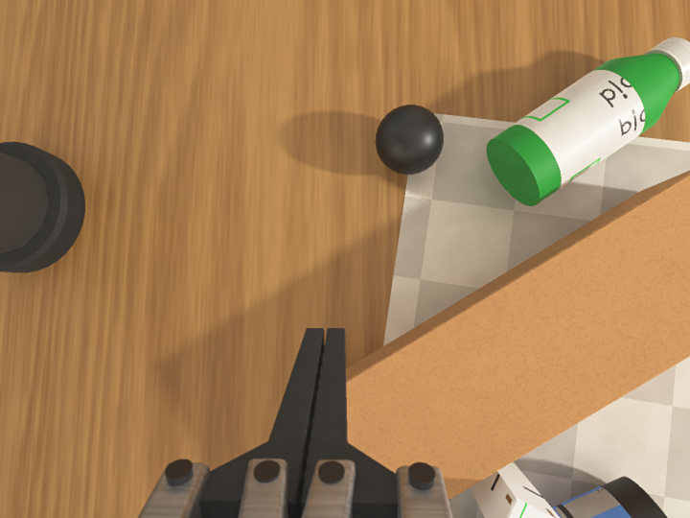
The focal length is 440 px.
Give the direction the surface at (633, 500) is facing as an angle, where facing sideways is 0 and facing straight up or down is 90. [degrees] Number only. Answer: 24
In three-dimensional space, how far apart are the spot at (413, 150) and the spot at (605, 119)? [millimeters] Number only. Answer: 106
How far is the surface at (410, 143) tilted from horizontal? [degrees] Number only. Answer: 25
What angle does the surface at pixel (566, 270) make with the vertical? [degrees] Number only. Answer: 90
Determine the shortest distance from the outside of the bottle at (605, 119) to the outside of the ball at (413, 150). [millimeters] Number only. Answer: 27
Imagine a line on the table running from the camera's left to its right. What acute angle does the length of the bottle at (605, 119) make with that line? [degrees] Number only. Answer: 34
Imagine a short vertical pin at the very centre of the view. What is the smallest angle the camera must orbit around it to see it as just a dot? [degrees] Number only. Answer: 7
